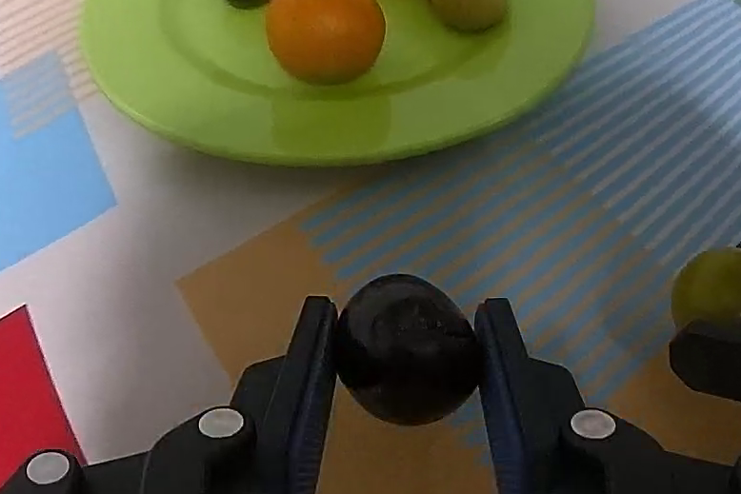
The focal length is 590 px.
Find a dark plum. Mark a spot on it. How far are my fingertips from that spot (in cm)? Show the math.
Where the fingertips would meet: pixel (404, 319), depth ≈ 13.1 cm
Dark plum: pixel (406, 349), depth ≈ 10.2 cm
Forward = object depth - fingertip depth = 10.2 - 13.1 = -2.9 cm
Right of the fingertips ≈ 0.0 cm
Down from the fingertips ≈ -0.2 cm
Distance = sqrt(forward^2 + right^2 + down^2) = sqrt((-2.9)^2 + 0.0^2 + (-0.2)^2) = 2.9 cm
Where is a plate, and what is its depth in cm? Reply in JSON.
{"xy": [185, 92], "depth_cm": 19.1}
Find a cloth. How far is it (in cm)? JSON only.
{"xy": [509, 207], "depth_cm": 18.5}
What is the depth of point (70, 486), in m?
0.061
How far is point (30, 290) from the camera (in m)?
0.157
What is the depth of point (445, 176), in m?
0.192
